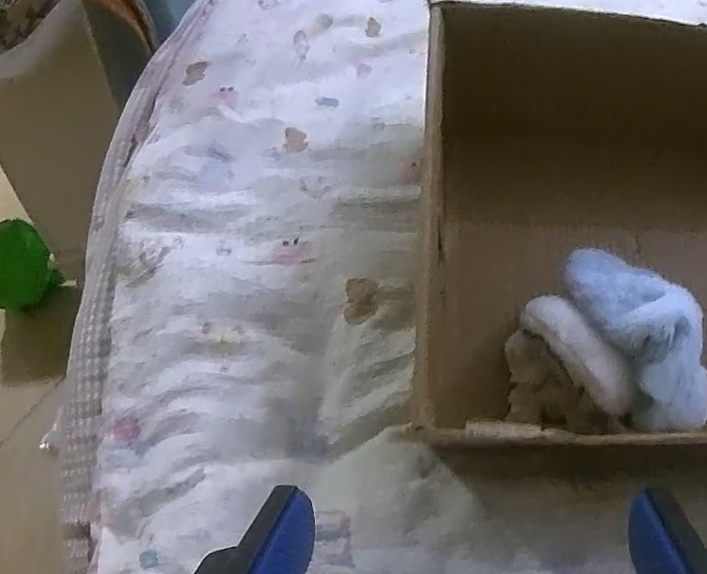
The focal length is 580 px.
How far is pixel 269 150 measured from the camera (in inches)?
16.08

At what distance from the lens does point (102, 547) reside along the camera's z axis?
0.255m

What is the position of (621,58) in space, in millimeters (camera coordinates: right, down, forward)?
(123, -114, 242)

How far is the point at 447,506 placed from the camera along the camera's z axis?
23.4 centimetres

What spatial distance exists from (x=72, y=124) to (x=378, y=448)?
0.676 metres

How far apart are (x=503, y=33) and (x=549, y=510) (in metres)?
0.217

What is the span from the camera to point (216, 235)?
351 millimetres

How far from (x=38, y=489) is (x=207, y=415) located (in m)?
0.786

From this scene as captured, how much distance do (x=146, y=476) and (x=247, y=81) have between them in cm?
29.9

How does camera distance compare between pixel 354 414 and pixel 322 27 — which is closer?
pixel 354 414

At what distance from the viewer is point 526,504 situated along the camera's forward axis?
9.12 inches

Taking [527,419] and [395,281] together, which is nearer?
[527,419]

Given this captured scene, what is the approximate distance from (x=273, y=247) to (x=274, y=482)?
0.144 metres

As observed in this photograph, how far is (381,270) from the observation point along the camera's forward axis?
13.06 inches

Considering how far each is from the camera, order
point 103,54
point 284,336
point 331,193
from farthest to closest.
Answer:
point 103,54 > point 331,193 > point 284,336

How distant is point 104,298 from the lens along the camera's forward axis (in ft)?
1.196

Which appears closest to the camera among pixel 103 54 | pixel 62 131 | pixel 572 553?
pixel 572 553

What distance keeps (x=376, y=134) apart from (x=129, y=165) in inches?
7.24

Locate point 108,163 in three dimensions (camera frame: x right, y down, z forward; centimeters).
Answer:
(-20.9, -10.5, 45.2)

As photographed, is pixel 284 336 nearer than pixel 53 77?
Yes

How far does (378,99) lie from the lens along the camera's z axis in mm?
469

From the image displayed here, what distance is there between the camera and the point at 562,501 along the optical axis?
9.04 inches

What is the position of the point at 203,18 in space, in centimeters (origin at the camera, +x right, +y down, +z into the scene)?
(-14.7, -24.6, 48.4)
